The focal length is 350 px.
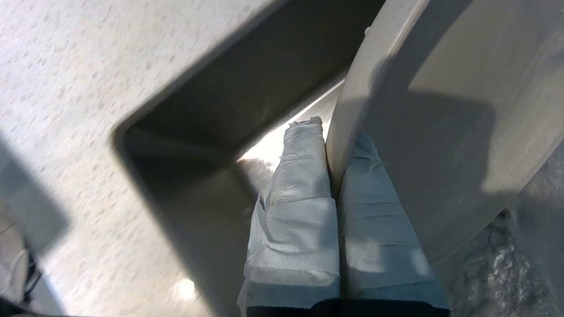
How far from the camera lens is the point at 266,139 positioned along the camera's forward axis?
1.529 ft

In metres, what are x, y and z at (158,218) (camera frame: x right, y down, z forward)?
(-0.092, 0.045, 0.262)

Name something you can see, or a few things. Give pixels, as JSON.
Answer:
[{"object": "cream-white dish", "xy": [450, 108]}]

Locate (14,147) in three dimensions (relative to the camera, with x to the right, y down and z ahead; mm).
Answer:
(-214, -9, 283)

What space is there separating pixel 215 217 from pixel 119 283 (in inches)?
4.11

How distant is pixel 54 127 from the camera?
10.90 inches

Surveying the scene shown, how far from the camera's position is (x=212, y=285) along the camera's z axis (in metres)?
0.263

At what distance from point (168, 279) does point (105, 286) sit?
0.164 feet

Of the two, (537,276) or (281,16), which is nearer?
(281,16)

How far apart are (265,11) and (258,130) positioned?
21.7cm

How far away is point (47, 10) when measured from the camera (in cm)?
28.1

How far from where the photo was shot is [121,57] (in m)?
0.267

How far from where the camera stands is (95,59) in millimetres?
272

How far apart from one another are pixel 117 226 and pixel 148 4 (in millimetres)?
170

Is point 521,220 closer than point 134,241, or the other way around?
point 134,241

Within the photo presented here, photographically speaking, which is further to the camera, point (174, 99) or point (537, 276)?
point (537, 276)

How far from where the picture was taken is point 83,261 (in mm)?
269

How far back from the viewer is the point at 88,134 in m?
0.271
